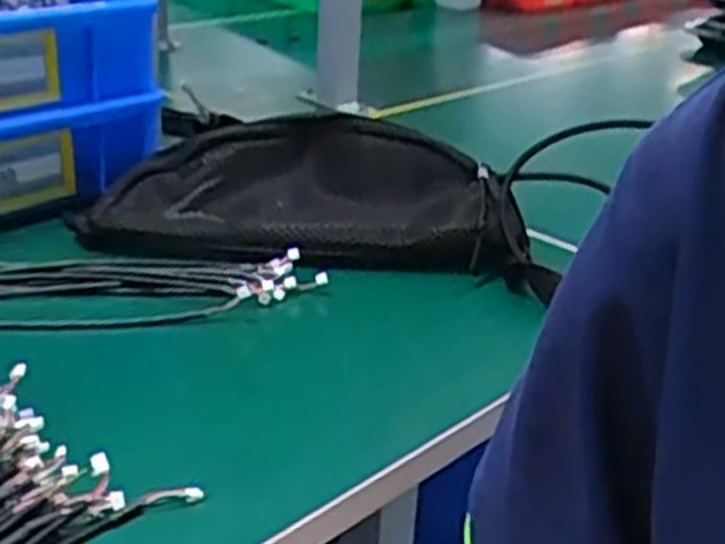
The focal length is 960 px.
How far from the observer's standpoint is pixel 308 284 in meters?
0.594

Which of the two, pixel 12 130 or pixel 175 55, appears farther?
pixel 175 55

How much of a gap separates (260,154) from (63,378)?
0.199 m

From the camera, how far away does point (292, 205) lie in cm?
65.3

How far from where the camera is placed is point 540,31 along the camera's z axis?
1442 millimetres

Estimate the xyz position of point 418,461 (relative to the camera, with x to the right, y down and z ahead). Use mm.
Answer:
(27, 90, 454)

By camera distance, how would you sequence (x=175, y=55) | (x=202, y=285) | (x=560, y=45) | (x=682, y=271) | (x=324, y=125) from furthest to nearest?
(x=560, y=45) → (x=175, y=55) → (x=324, y=125) → (x=202, y=285) → (x=682, y=271)

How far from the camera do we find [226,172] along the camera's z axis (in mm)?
655

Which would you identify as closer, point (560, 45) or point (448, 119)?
point (448, 119)

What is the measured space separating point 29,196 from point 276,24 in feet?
2.146

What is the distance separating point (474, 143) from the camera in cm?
137.0

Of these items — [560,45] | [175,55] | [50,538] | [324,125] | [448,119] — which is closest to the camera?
[50,538]

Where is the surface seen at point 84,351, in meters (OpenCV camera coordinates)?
(-0.158, 0.045, 0.551)

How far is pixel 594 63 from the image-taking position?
156.0cm

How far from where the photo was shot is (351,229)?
0.638 metres

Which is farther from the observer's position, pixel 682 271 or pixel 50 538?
pixel 50 538

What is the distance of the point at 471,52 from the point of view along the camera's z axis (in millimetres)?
1522

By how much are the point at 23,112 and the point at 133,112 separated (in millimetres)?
96

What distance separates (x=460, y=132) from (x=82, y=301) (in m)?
0.846

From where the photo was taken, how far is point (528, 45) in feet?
4.676

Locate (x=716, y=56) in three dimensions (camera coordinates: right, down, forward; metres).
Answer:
(0.479, -0.292, 1.282)

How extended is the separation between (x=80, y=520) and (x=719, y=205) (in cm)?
27.8

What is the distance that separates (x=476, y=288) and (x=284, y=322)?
0.126 m
